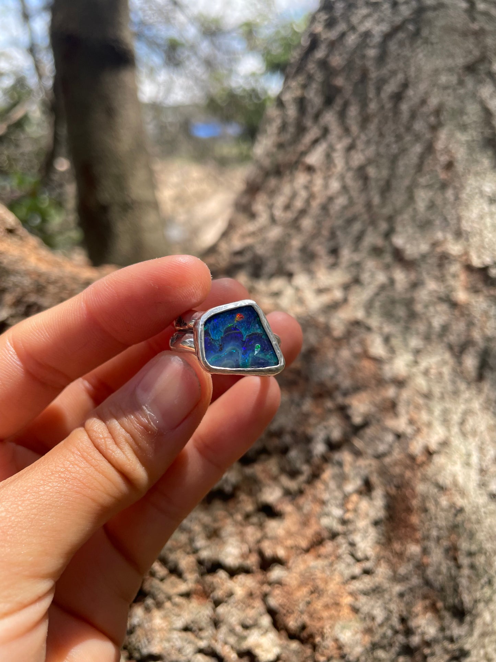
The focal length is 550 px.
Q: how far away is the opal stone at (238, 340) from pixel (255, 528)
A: 4.2 cm
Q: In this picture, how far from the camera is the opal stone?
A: 11.1 cm
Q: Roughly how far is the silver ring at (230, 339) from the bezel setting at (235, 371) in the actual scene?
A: 0.7 cm
